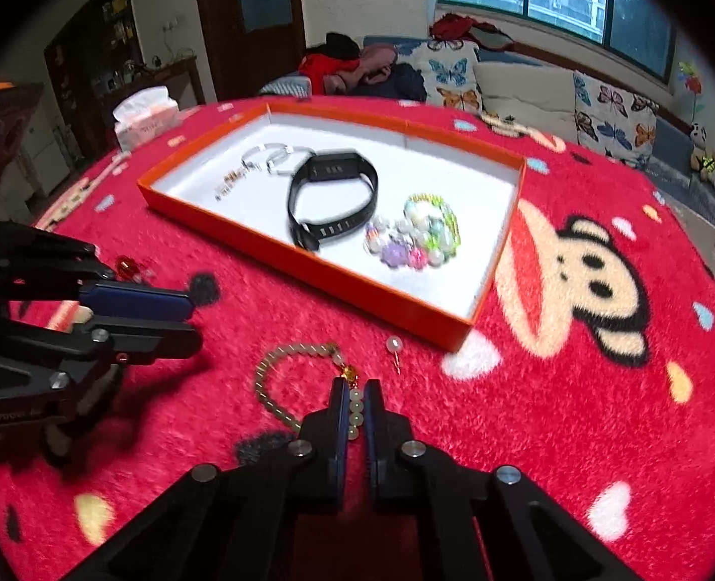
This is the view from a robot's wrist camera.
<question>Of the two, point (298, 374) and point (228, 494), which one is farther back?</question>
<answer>point (298, 374)</answer>
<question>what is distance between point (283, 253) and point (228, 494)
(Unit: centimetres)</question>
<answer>12.9</answer>
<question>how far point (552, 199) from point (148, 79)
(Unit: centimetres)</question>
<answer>255.4</answer>
